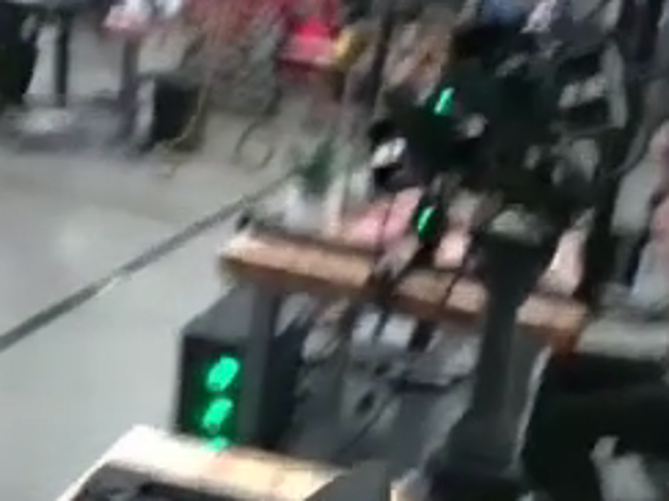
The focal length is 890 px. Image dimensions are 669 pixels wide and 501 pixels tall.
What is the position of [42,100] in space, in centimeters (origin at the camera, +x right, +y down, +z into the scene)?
(-185.7, -95.2, 627.4)

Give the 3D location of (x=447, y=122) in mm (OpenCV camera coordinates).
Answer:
(79, -87, 619)

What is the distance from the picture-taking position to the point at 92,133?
6489mm

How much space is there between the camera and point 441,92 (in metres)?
0.62

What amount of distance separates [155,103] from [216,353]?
4.01m

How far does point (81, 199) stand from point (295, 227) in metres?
3.58

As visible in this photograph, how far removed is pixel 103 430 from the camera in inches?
113.60

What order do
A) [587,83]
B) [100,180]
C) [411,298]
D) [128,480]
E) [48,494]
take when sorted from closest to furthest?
[587,83]
[128,480]
[411,298]
[48,494]
[100,180]

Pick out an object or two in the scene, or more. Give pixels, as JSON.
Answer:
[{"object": "table", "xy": [532, 309]}]

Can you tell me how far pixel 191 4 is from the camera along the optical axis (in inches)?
230.48

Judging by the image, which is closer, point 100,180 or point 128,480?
point 128,480

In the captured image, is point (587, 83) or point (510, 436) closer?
point (587, 83)

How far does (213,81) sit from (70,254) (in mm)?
1884

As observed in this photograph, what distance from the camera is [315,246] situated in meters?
2.08

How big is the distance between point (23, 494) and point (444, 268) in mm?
1329

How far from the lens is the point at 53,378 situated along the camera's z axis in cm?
320.0

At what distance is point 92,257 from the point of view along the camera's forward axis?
449.8 centimetres

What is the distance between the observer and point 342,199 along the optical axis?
230.1cm
